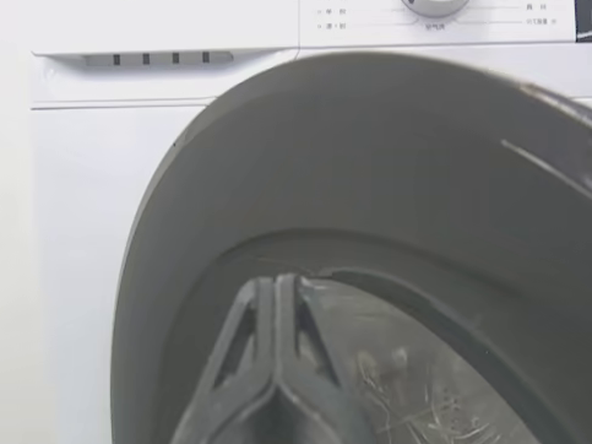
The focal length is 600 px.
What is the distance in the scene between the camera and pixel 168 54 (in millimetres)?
444

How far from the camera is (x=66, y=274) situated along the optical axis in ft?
1.48

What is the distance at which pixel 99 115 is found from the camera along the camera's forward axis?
443mm

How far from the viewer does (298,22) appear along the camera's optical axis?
0.44 m

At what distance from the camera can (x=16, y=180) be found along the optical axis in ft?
3.39

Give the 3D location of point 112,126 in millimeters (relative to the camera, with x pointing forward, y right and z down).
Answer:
(443, -135, -69)

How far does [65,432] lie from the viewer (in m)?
0.46

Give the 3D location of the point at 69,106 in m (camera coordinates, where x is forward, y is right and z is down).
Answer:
(0.444, -0.167, -0.085)

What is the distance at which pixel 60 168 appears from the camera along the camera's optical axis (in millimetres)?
445

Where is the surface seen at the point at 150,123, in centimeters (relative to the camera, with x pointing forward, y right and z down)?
(44.1, -10.7, -7.1)

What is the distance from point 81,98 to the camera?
1.457ft

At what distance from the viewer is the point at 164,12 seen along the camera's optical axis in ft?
1.46
